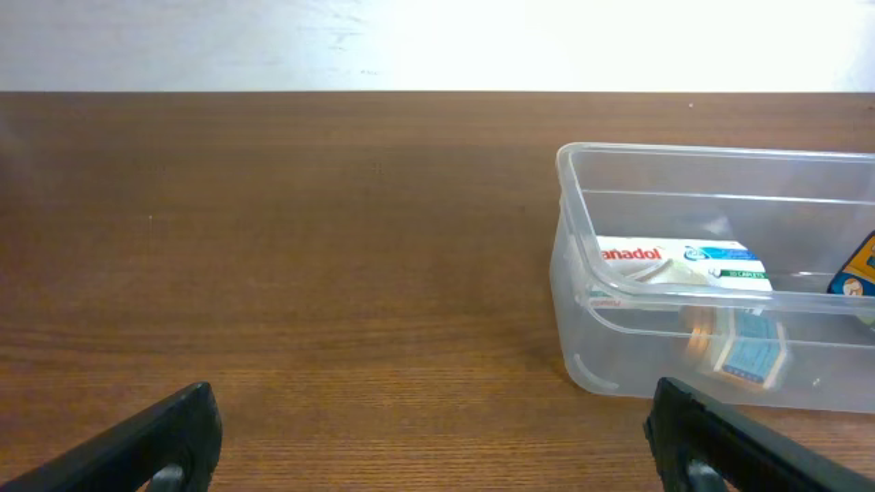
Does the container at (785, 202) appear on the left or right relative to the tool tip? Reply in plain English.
To center on the container at (785, 202), the arm must translate right.
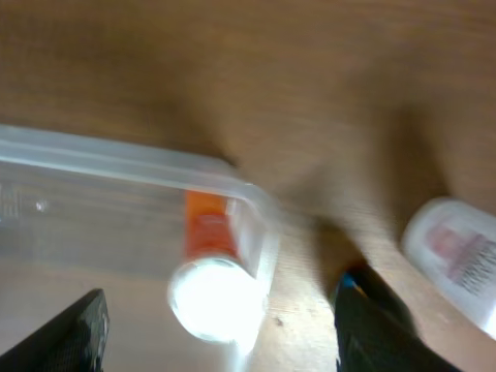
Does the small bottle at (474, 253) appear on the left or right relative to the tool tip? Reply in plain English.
To center on the small bottle at (474, 253), the arm must translate right.
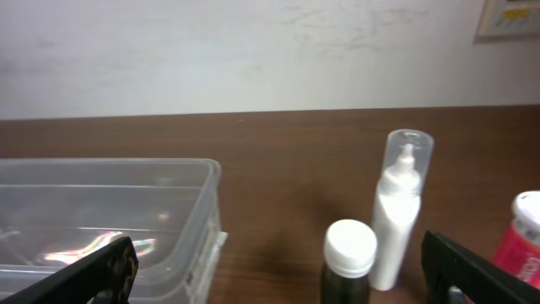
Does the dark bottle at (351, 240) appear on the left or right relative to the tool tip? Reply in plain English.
To center on the dark bottle at (351, 240), the arm must translate right.
